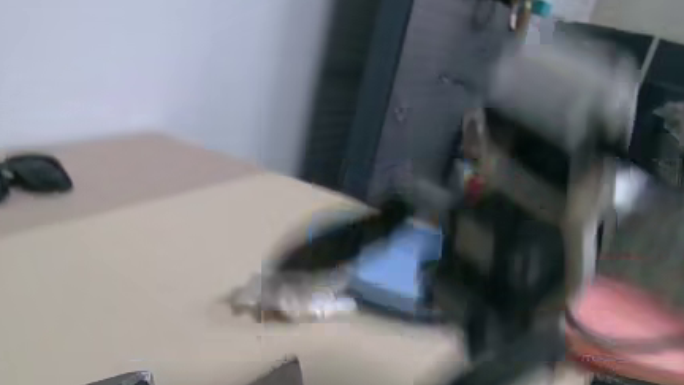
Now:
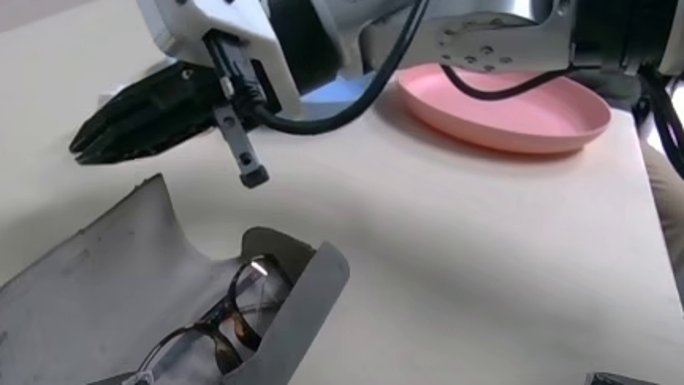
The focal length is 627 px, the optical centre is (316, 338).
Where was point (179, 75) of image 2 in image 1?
moved
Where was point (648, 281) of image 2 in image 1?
out of view
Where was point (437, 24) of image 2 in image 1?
moved
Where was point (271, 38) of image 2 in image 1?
moved
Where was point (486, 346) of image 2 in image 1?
out of view
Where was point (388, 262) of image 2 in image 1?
out of view
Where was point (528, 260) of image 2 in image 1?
out of view
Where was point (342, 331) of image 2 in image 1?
out of view
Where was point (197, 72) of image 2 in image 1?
moved
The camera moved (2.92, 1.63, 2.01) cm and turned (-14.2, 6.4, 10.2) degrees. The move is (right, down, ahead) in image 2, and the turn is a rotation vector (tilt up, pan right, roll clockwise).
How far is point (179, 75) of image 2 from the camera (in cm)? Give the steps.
Match in image 1: it moved, so can't triangulate
Estimated depth ~ 28.3 cm
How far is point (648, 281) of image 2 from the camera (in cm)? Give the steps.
Match in image 1: out of view, so can't triangulate
Estimated depth ~ 38.3 cm
